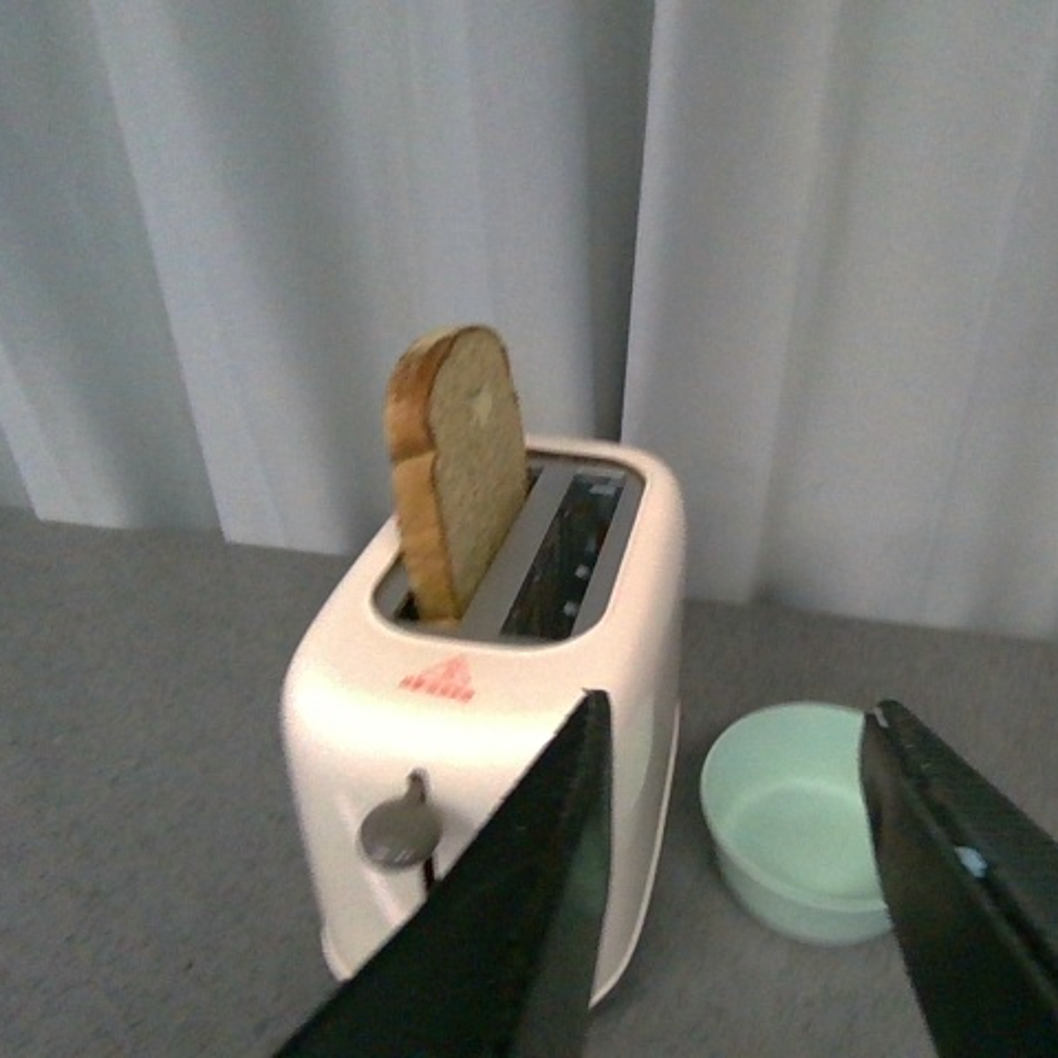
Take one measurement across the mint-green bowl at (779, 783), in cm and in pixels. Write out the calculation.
Real size ≈ 11.6 cm
Opposite edges: (775, 707), (805, 939)
Size in pixels = sqrt((805 - 775)^2 + (939 - 707)^2) = 234 px
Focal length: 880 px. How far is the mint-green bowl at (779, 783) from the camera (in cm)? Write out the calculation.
Distance from the camera = focal length * real size / size in pixels = 880 * 11.6 / 234 = 43.6 cm
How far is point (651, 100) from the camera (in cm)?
44.8
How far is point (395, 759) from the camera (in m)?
0.274
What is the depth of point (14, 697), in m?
0.505
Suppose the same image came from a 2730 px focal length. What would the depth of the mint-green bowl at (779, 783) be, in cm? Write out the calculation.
Distance from the camera = focal length * real size / size in pixels = 2730 * 11.6 / 234 = 135.3 cm
